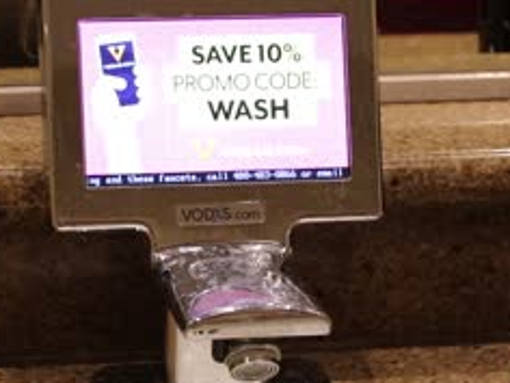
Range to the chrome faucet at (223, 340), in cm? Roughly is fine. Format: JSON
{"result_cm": 159}
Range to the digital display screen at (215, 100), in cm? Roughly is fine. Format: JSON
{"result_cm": 161}
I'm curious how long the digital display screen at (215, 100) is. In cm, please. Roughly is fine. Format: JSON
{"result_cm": 17}
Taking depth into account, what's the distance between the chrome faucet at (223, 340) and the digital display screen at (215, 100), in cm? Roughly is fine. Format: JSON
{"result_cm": 16}
